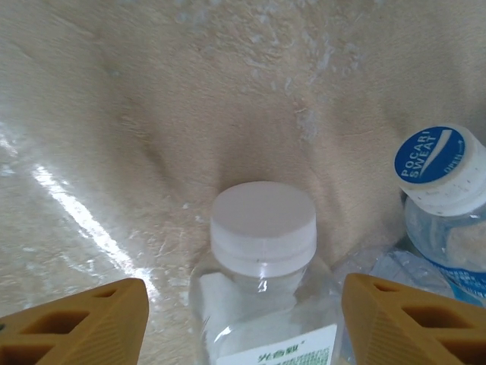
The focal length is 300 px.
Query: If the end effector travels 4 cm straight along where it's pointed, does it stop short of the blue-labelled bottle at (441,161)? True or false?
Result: False
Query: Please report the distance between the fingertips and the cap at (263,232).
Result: About 1.9 cm
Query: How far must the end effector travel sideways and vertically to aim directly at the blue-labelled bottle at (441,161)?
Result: 7.0 cm to the right / 3.3 cm up
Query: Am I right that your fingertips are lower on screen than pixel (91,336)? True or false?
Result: False
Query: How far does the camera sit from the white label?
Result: About 12.3 cm
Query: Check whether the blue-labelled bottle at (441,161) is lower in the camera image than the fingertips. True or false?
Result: False
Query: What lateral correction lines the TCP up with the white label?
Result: 2.8 cm to the right
